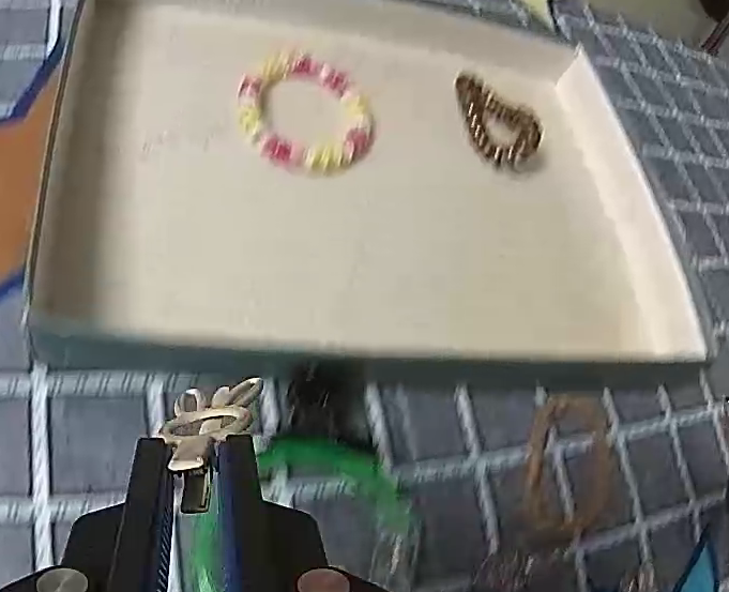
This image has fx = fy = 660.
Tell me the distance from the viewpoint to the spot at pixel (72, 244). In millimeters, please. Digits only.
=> 224
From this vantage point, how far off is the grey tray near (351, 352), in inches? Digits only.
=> 8.4
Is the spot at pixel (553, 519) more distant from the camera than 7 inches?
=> Yes.
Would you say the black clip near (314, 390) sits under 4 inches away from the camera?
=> No.
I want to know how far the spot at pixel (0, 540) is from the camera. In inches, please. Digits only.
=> 6.8
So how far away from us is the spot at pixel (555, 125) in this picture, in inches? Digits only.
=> 14.9
